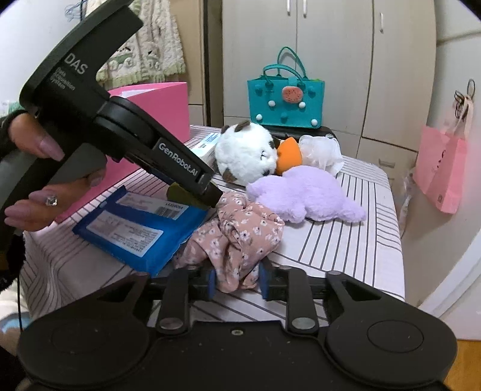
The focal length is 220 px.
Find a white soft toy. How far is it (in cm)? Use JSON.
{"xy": [246, 152], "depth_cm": 23.4}
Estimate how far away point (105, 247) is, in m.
0.166
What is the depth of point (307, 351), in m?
0.046
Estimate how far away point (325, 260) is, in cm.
18.0
